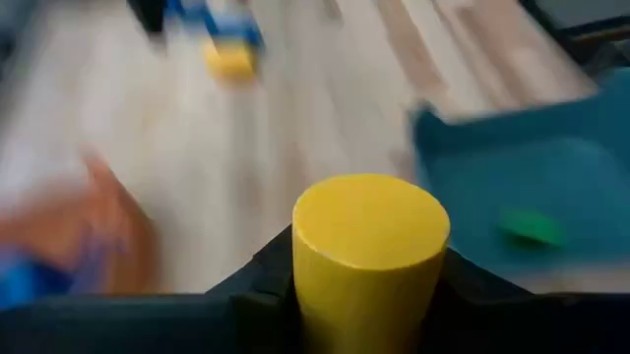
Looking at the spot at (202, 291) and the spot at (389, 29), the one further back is the spot at (389, 29).
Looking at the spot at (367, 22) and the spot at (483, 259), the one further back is the spot at (367, 22).
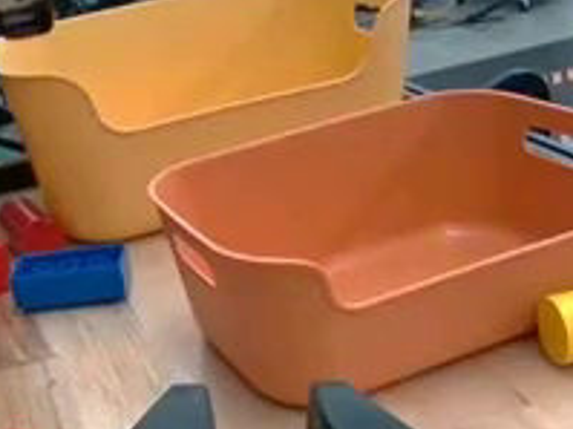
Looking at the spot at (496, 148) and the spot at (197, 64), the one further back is the spot at (197, 64).
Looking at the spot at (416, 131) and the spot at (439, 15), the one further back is the spot at (439, 15).
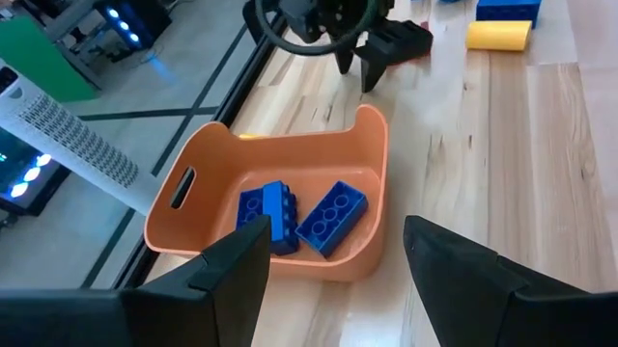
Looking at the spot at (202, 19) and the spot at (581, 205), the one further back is the spot at (202, 19).
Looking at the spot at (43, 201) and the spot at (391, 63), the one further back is the spot at (43, 201).
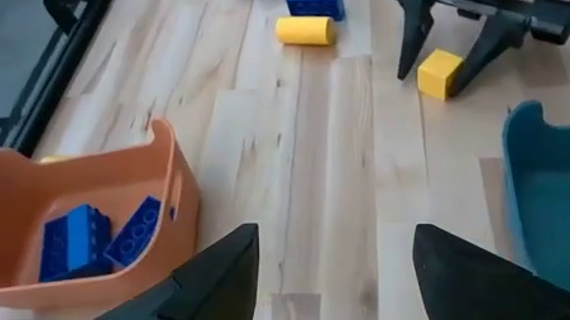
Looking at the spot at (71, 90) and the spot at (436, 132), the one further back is the spot at (71, 90).
